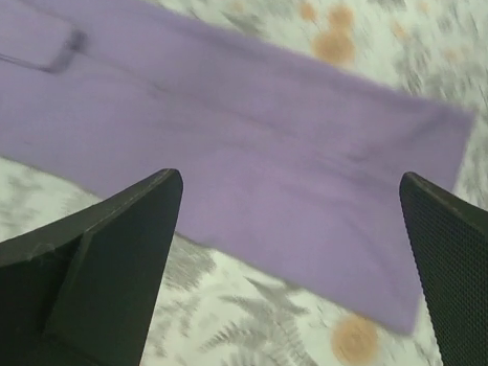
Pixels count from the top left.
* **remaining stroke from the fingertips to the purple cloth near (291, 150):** 166 millimetres
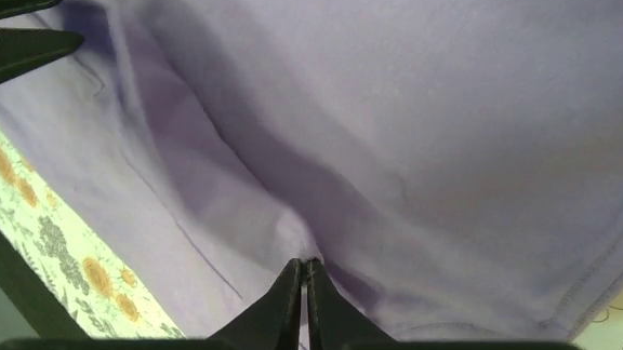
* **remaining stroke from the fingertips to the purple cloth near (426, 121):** 45 millimetres
